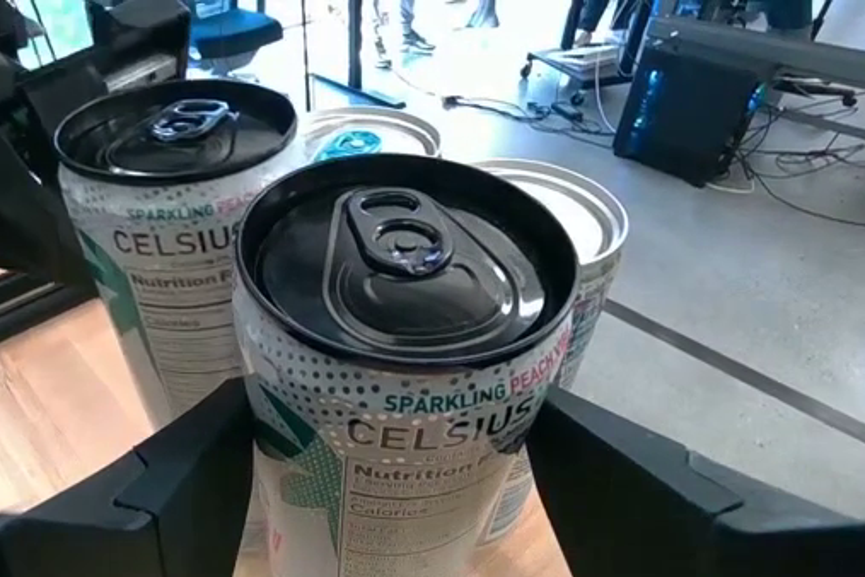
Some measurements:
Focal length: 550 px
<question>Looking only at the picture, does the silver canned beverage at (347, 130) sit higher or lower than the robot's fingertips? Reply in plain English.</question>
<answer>The silver canned beverage at (347, 130) is higher in the picture.</answer>
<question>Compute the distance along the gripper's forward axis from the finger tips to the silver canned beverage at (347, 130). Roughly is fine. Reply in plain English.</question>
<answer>Around 8 centimeters forward.</answer>
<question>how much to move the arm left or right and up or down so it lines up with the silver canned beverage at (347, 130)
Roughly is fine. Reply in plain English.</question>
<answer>1 centimeter to the left and 5 centimeters up in the end effector's frame.</answer>
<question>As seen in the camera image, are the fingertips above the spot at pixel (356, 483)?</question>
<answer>Yes.</answer>
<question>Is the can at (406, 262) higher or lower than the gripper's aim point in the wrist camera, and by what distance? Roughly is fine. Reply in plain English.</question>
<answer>It's 3 centimeters up.</answer>
